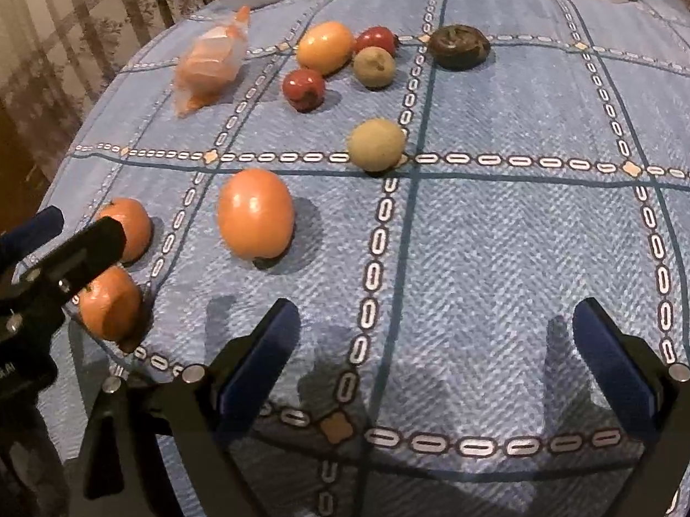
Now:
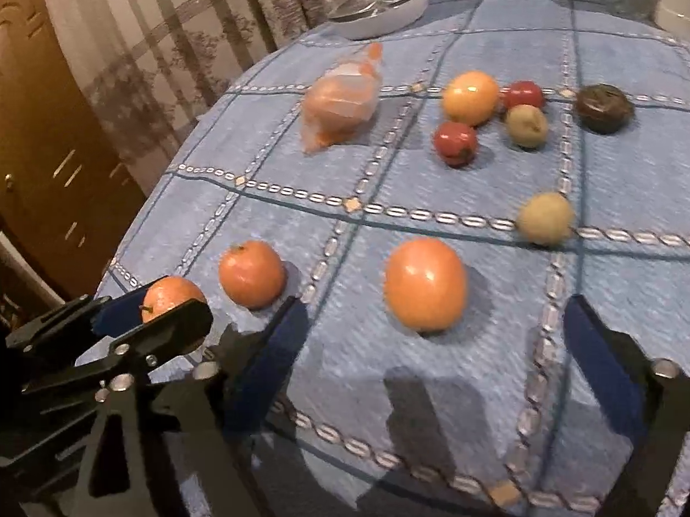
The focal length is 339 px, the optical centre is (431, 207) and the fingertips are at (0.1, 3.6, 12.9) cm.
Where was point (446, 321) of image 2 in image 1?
[271, 248]
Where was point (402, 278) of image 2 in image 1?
[230, 211]
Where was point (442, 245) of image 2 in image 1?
[271, 178]
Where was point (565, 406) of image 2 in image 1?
[396, 333]
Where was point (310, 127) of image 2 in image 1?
[183, 92]
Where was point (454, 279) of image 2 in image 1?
[277, 208]
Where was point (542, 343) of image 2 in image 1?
[370, 267]
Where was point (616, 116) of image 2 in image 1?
[469, 53]
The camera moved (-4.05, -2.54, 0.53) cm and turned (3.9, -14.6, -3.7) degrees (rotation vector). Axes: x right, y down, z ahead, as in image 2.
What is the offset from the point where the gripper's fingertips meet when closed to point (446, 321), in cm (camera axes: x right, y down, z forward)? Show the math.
Same point in image 1: (271, 248)
Lens distortion: too large to triangulate
Depth by eye ≈ 13.6 cm
Right of the camera ≈ 0.6 cm
Down from the camera ≈ 4.8 cm
From the fingertips = (right, down, depth) - fingertips = (0.6, 4.8, 13.6) - (0.1, 3.6, 12.9) = (0.5, 1.2, 0.7) cm
Would the fingertips close on that exact spot? maybe
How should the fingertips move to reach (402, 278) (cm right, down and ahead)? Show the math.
Same point in image 1: (230, 211)
Lens distortion: too large to triangulate
Depth by eye ≈ 13.8 cm
Right of the camera = (x - centre x) · depth / focal length = (402 - 431) · 13.8 / 339 = -1.2 cm
Down from the camera = (y - centre y) · depth / focal length = (278 - 207) · 13.8 / 339 = 2.9 cm
From the fingertips = (right, down, depth) - fingertips = (-1.2, 2.9, 13.8) - (0.1, 3.6, 12.9) = (-1.3, -0.7, 0.9) cm
Would the fingertips close on that exact spot? maybe
